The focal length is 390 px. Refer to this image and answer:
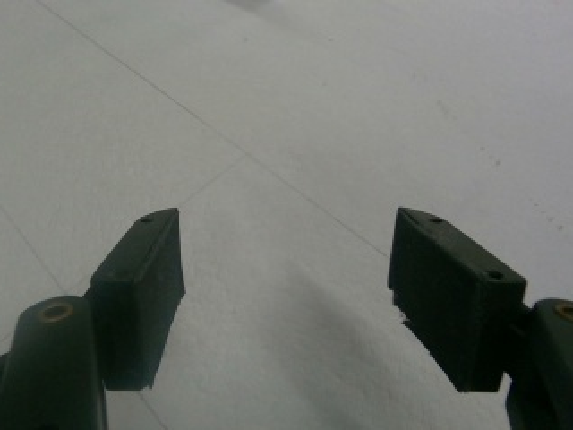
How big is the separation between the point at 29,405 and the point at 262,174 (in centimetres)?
13.4

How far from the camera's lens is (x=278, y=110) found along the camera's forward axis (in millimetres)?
194

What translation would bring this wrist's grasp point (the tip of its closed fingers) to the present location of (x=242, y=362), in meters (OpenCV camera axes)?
(-0.013, 0.043, 0.016)

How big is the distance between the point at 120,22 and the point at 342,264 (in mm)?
203

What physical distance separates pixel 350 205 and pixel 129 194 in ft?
0.308

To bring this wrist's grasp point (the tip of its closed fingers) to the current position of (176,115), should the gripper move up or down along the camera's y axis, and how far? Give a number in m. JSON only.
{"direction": "up", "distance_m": 0.056}

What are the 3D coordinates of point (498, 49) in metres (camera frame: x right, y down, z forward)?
(0.117, -0.092, 0.226)

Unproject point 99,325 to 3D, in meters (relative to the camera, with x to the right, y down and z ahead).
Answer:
(-0.034, 0.020, 0.067)

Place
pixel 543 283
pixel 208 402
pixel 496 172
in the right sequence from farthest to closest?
pixel 496 172 → pixel 543 283 → pixel 208 402

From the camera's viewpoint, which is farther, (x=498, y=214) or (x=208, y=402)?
(x=498, y=214)

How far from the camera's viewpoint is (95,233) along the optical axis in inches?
5.98

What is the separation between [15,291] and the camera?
5.40 inches

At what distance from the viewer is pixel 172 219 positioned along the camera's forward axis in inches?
3.64

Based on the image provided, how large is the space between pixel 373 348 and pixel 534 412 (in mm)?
71

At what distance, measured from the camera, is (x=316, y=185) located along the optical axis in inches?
6.67

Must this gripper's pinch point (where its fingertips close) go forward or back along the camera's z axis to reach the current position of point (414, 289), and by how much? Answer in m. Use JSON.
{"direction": "back", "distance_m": 0.021}

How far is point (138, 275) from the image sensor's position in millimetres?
68

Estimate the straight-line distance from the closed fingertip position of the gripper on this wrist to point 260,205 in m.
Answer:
0.052

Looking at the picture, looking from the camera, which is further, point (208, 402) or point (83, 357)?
point (208, 402)

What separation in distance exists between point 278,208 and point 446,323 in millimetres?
92

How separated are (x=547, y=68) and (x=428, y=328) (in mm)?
196

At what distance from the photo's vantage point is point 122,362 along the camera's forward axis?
2.73 inches

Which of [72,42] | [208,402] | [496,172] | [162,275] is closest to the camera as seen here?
[162,275]

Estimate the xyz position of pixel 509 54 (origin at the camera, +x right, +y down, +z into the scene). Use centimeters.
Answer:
(12.1, -8.8, 22.4)

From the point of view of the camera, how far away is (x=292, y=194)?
6.55 inches

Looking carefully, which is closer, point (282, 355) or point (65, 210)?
point (282, 355)

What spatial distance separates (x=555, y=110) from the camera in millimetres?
200
